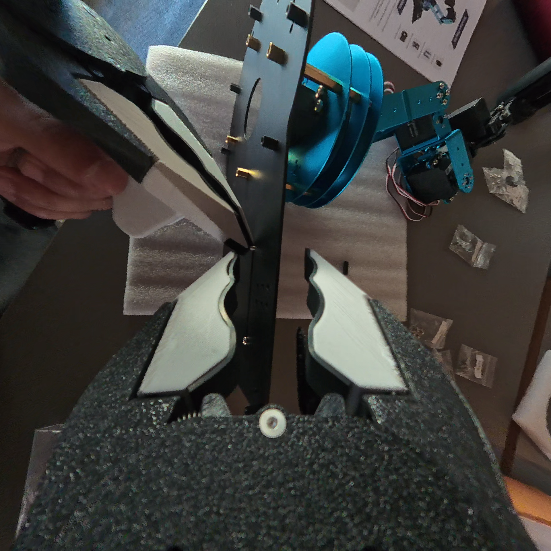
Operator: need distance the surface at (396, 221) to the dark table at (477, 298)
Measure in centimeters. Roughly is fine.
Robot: roughly 16 centimeters
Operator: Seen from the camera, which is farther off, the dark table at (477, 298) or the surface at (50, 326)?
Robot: the dark table at (477, 298)
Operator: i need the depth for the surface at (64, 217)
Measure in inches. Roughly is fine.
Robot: roughly 6 inches
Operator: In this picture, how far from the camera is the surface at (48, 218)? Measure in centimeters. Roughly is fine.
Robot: roughly 15 centimeters
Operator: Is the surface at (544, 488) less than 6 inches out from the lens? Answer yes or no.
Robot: no
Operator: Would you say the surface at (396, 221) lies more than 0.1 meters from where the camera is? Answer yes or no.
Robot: yes
